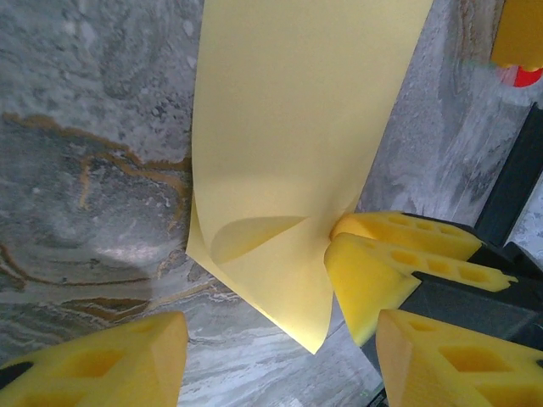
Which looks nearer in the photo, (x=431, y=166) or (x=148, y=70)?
(x=148, y=70)

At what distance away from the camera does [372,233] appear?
0.154m

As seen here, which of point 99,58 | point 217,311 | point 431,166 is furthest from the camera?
point 431,166

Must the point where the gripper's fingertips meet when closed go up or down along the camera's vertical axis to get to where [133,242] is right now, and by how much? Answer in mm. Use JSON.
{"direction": "up", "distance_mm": 25}

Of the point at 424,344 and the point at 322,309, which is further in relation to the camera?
the point at 322,309

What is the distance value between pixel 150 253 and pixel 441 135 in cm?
20.4

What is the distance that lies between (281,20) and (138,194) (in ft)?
0.194

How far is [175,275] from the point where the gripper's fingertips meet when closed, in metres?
0.034

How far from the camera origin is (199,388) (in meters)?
0.132

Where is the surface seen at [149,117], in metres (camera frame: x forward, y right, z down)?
(0.074, -0.028, -0.019)

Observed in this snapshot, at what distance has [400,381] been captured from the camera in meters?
0.077

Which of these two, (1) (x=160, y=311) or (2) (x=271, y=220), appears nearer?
(1) (x=160, y=311)

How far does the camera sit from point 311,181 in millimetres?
129

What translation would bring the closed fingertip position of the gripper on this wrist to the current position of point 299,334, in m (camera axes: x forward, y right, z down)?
(0.075, 0.011, 0.031)

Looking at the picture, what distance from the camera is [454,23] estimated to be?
167 mm

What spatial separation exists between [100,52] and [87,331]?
0.219 ft

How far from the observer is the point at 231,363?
0.465 ft

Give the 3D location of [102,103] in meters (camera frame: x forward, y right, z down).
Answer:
(0.066, -0.034, -0.020)

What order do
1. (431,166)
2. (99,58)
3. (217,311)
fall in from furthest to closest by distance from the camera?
(431,166) → (217,311) → (99,58)

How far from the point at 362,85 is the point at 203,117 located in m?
0.073

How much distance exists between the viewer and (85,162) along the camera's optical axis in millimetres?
68

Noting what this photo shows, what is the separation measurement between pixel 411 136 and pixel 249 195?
12.0cm

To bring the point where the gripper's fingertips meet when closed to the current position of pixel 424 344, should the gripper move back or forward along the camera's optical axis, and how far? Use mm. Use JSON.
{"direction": "back", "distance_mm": 24}

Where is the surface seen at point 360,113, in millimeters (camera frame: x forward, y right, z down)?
(135, 34, -37)

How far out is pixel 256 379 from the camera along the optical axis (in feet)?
0.542

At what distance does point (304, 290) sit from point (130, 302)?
0.284ft

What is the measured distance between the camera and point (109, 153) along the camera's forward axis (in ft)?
0.231
